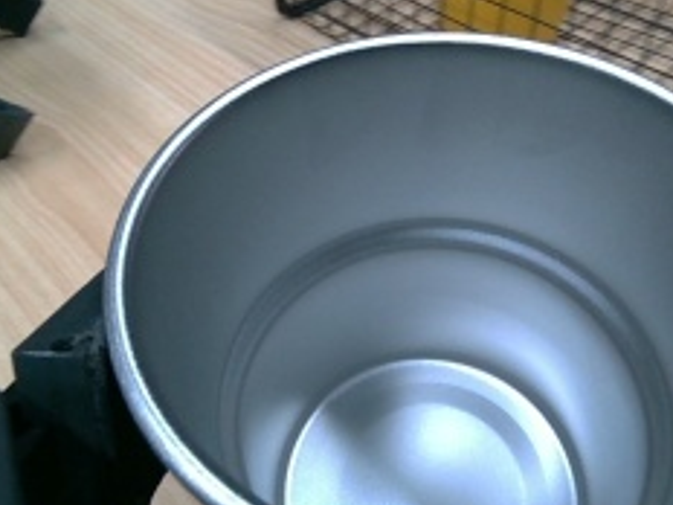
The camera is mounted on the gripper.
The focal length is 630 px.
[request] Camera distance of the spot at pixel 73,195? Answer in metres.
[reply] 0.235 m.
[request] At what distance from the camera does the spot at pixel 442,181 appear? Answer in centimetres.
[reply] 9.9 cm.
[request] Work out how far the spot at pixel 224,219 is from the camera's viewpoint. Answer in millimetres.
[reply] 88 mm.
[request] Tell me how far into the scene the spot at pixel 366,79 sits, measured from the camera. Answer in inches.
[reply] 3.5 in.
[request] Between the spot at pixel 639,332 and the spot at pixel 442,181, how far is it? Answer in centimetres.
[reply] 3.8 cm.
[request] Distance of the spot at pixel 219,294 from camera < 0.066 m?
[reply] No.
